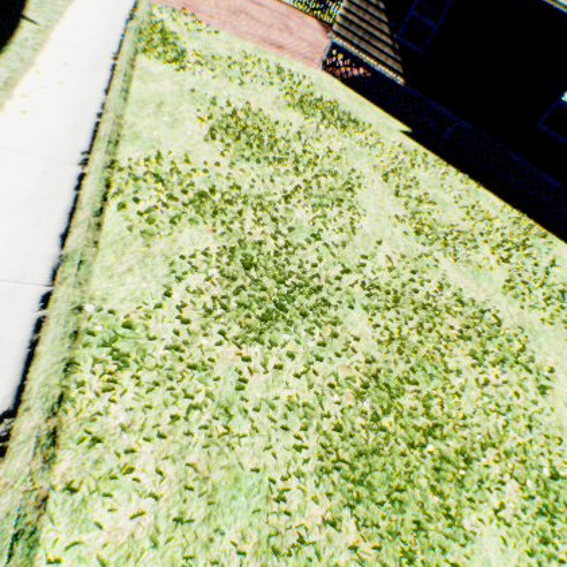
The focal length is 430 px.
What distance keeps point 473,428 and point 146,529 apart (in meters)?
4.01

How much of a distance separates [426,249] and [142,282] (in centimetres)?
566

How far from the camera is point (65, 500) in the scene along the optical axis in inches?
124

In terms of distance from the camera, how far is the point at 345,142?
10.9 meters

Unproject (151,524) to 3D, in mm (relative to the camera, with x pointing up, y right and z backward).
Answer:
(-1818, -992, -3252)

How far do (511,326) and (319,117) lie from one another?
23.4ft

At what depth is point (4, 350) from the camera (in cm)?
366

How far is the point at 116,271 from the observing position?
489 cm

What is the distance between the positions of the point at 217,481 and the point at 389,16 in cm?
1435

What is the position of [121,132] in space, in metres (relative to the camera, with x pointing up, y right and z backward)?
(2.42, -2.59, -7.00)

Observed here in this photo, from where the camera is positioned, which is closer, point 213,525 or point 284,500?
point 213,525

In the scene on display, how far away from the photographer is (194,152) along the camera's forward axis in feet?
24.5

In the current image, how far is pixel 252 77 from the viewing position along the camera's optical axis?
11541 mm

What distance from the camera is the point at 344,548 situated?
3.67 metres

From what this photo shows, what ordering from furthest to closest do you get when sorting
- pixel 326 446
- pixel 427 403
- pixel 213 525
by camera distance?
pixel 427 403, pixel 326 446, pixel 213 525

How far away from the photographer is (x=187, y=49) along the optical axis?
11.1 m

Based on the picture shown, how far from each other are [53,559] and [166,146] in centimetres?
604

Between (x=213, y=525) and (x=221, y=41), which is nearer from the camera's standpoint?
(x=213, y=525)

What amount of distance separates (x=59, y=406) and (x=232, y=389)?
155 centimetres

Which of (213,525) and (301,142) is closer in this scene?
(213,525)

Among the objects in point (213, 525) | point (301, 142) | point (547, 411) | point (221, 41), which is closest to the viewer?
point (213, 525)

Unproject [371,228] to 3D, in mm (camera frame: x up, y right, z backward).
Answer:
(1044, 1663, -8127)

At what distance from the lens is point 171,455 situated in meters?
3.65
